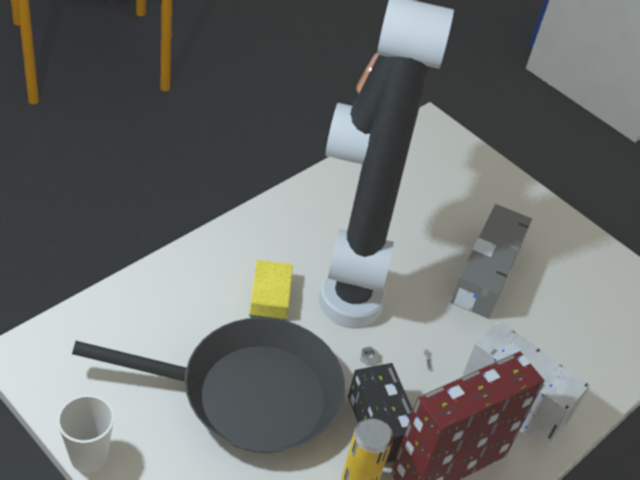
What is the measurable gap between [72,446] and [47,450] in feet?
0.359

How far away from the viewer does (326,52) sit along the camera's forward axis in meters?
3.176

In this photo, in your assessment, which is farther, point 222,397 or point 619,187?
point 619,187

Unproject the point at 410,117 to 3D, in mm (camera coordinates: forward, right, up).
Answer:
(1427, 130, 176)

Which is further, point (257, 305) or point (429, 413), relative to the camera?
point (257, 305)

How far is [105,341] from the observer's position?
154.6cm

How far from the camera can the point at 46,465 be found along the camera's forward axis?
207.8 centimetres

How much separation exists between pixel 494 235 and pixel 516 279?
0.094 m

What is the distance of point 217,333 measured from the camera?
5.030ft

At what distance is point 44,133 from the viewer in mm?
2756

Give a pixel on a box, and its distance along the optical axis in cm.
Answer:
(468, 421), 130.6 cm

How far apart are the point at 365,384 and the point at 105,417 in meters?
0.376

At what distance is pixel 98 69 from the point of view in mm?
2973

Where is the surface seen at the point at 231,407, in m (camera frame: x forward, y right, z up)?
(1.489, -0.133, -0.251)

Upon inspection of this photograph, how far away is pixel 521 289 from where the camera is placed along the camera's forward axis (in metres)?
1.733

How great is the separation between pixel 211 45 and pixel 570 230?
162.1cm

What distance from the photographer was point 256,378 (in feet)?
5.020

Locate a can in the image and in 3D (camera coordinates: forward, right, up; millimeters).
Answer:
(368, 450), at (1323, 65, -280)

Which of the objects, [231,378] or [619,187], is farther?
[619,187]
